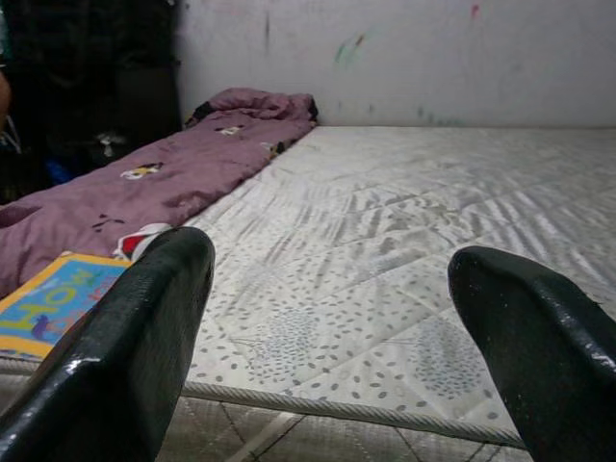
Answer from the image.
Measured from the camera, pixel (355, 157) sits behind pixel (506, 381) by 98 cm.
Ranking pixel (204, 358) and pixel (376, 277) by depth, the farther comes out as pixel (376, 277).
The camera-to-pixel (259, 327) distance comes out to 41 cm.
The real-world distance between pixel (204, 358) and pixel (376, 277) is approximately 23 cm.
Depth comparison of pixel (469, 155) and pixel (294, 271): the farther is pixel (469, 155).
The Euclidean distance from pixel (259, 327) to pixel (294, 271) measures 12 cm.
